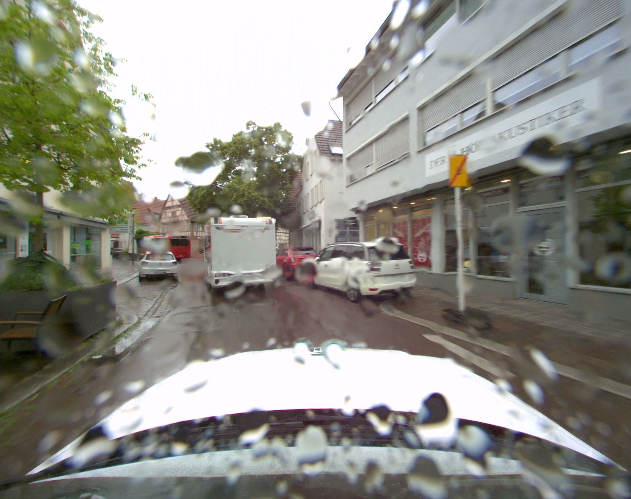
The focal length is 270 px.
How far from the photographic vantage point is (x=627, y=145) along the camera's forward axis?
4.92 m

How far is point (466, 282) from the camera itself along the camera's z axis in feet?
26.4

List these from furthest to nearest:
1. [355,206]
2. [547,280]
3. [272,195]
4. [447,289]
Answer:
1. [272,195]
2. [355,206]
3. [447,289]
4. [547,280]

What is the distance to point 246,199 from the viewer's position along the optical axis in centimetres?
1896

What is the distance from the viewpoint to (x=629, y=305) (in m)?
4.85

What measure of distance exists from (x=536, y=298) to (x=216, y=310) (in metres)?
8.69

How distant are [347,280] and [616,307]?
5.43 m

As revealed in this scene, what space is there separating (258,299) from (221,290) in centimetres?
125

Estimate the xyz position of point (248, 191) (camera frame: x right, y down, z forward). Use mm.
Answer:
(-4762, -4049, 18895)

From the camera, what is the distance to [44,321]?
4.04 meters

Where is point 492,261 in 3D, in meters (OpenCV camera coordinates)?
(6.27, 0.42, 9.33)

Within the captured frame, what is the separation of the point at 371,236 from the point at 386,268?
7253 mm

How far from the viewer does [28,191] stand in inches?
143

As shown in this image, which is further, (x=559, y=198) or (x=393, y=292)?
(x=393, y=292)

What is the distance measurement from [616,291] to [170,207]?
47791mm

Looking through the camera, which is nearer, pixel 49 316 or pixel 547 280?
pixel 49 316

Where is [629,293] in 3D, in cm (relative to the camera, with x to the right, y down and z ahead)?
(576, 80, 484)

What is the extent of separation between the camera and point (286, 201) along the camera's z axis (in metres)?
21.8

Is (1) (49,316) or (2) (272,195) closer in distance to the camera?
(1) (49,316)

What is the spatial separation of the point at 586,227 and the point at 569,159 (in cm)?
748

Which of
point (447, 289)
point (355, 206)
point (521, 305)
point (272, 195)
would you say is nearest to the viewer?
point (521, 305)

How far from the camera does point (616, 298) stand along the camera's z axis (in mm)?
4994

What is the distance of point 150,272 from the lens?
12.6 m
